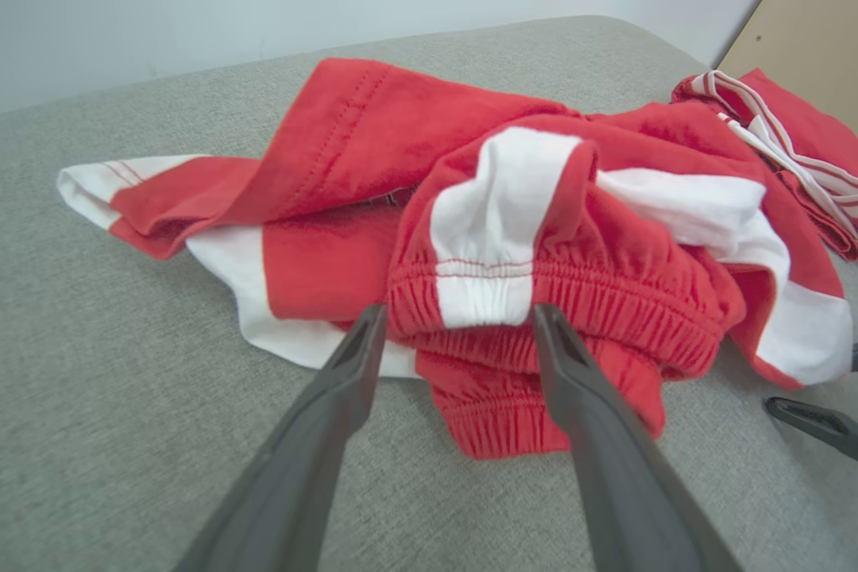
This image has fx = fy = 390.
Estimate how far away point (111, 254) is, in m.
0.144
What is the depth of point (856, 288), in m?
0.244
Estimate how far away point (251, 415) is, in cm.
12.0
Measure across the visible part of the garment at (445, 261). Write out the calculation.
True span ~ 27.1 cm
Endpoints: (84, 215), (849, 314)
Span in pixels = sqrt((849 - 84)**2 + (314 - 215)**2) = 771 px
